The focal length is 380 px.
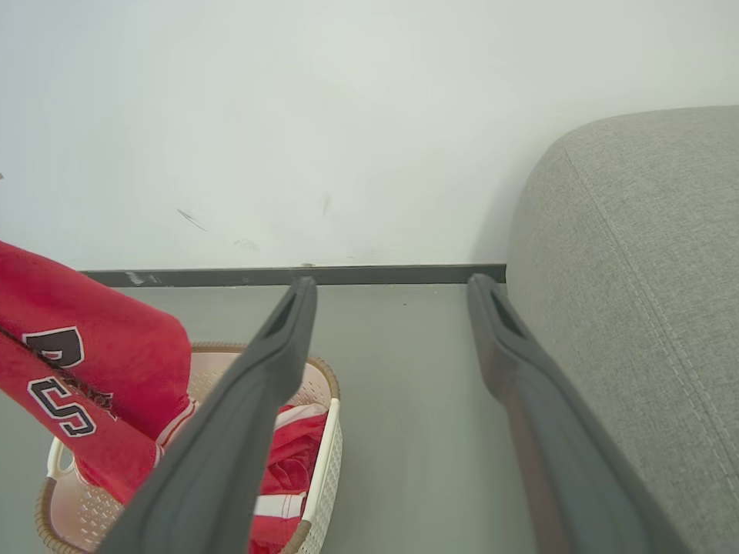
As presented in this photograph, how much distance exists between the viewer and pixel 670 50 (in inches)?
15.00

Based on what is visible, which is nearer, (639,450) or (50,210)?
(639,450)

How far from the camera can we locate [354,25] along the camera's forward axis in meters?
0.41

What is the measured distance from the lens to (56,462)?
0.37 m

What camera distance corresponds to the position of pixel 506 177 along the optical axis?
20.46 inches

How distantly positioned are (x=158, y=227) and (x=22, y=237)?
13.36 inches

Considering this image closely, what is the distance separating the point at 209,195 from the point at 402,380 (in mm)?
428

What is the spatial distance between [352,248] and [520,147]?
308 mm

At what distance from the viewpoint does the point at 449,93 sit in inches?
17.67

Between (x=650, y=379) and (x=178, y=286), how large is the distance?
31.69 inches

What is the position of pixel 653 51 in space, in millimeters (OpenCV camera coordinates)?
(302, -239, 384)

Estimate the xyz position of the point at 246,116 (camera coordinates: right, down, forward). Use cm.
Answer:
(-16.5, -21.7, 50.6)

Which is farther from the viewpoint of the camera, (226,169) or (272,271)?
(272,271)

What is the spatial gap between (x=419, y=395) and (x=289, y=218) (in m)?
0.35

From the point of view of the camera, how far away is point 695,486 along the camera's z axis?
0.552 ft

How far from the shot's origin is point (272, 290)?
29.28 inches

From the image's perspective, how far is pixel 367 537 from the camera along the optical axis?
0.44 meters

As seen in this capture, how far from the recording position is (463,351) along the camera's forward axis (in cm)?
60.0

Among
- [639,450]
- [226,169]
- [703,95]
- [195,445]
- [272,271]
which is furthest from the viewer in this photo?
[272,271]

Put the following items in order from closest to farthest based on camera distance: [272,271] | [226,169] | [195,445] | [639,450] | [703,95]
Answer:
[195,445]
[639,450]
[703,95]
[226,169]
[272,271]

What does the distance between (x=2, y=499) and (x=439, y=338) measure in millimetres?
686

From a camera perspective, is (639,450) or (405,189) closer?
(639,450)

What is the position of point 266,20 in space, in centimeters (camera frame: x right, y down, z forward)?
(-11.5, -29.0, 41.8)
